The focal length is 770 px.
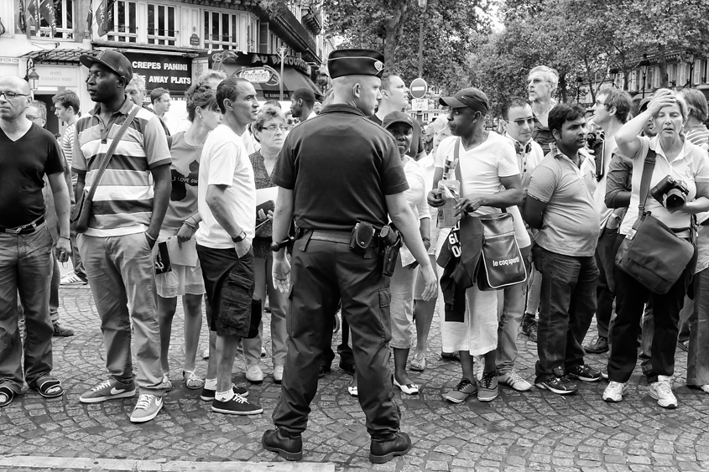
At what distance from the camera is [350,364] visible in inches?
246

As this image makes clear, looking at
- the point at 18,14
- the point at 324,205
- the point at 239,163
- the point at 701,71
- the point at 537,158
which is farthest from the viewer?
the point at 701,71

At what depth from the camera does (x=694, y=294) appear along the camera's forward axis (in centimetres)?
607

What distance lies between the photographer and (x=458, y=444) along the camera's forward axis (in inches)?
186

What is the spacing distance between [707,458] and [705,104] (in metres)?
3.09

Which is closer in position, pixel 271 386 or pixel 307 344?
pixel 307 344

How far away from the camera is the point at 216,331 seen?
5191 millimetres

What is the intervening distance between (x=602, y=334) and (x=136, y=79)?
560 cm

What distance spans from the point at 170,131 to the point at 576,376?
19.4 ft

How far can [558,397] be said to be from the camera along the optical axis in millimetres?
5664

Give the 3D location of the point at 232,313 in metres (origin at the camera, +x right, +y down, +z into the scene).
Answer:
(-0.81, 0.51, 5.11)

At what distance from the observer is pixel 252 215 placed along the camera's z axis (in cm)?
532

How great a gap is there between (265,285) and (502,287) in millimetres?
1839

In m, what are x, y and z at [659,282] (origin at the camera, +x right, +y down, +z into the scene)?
(2.12, 0.33, 5.35)

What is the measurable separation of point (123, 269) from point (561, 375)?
331 centimetres

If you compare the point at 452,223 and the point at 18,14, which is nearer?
the point at 452,223

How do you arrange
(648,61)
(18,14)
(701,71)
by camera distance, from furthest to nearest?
1. (701,71)
2. (648,61)
3. (18,14)

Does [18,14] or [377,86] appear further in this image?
[18,14]

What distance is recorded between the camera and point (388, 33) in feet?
108

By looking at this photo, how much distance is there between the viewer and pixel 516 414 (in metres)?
5.31

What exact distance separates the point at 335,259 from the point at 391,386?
0.81 m

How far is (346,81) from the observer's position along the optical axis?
4449 millimetres

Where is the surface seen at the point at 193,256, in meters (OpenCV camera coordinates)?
(-1.22, 0.16, 5.82)
